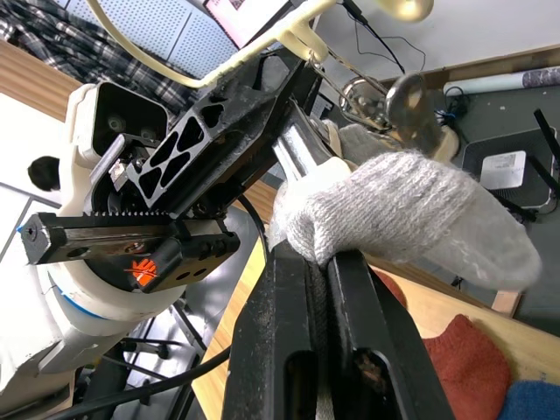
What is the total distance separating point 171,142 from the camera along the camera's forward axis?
11.4 cm

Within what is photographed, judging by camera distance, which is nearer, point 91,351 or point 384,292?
point 384,292

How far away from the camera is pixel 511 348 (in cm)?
25.3

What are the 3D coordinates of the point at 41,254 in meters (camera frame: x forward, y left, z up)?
(0.099, 0.070, -0.014)

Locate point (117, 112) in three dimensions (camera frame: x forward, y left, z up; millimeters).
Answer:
(176, 85, 49)

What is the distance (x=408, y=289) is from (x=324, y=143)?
288mm

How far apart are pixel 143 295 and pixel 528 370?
0.265 metres

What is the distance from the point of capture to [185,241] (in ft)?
0.397

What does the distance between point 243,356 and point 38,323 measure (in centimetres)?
13.8

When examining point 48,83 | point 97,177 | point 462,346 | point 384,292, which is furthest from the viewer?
point 48,83

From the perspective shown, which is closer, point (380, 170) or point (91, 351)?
point (380, 170)

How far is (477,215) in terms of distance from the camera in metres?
0.077

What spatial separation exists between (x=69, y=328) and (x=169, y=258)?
65mm

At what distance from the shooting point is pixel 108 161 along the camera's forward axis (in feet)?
0.437

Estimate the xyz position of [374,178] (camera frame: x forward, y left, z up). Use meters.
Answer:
(0.078, -0.021, 0.006)

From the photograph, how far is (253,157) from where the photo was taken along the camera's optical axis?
111 mm

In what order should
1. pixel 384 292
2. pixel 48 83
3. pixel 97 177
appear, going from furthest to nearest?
pixel 48 83 → pixel 97 177 → pixel 384 292

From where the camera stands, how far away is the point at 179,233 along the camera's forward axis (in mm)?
120

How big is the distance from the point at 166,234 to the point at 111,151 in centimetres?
4.2

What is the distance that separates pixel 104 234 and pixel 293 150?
0.065 metres

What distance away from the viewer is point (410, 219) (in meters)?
0.074

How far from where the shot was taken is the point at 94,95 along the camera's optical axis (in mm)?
169

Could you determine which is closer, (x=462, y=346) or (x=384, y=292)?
(x=384, y=292)
